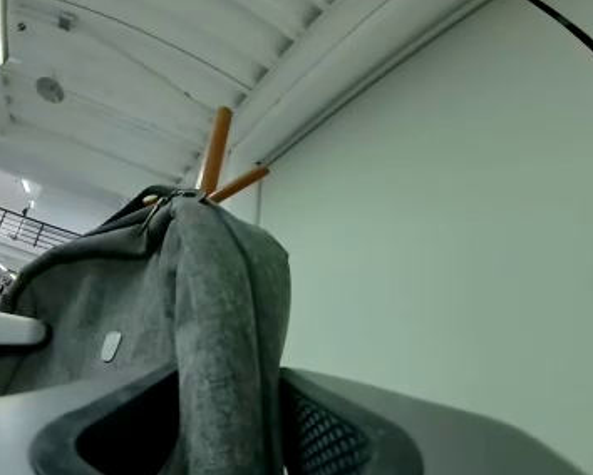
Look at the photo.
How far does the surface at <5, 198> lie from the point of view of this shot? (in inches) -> 158.9in.
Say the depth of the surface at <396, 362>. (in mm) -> 740mm.
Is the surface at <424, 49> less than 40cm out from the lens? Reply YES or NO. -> NO.
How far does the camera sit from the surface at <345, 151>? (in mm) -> 1215mm.
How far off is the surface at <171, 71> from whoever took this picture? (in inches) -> 53.2in.
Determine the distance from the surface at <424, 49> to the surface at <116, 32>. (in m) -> 1.674m.
